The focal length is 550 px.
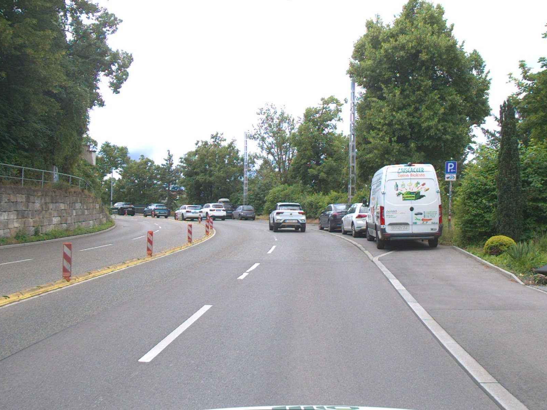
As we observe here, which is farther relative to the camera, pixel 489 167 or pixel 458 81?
pixel 458 81

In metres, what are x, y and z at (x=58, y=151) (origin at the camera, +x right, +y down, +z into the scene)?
(-11.04, -2.61, 28.60)

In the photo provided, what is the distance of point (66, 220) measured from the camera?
86.4 ft

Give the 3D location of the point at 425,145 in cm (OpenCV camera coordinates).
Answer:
(914, -344, 3296)

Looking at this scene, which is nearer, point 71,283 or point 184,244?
point 71,283

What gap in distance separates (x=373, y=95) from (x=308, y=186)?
2205 cm

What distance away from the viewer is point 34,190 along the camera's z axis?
2292cm

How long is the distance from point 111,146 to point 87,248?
117ft

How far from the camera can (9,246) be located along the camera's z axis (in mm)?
19917

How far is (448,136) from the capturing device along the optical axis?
32.3 meters

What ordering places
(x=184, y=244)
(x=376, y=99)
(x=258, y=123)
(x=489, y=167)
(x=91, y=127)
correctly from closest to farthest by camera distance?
(x=489, y=167), (x=184, y=244), (x=91, y=127), (x=376, y=99), (x=258, y=123)

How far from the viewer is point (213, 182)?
6759cm

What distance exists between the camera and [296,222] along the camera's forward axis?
96.3ft

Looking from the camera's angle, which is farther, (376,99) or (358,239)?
(376,99)

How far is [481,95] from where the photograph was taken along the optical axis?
34900 mm

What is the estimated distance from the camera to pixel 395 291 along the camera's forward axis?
32.0 ft

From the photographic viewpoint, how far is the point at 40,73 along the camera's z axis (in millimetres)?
21589

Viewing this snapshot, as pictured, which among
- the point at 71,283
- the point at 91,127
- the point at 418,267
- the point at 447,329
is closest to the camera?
the point at 447,329

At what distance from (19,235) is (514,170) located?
57.6 ft

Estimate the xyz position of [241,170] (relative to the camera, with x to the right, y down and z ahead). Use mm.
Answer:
(-3913, -4019, 67372)

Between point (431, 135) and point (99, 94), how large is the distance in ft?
62.6

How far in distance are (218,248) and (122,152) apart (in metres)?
37.8

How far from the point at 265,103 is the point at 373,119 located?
33694 millimetres
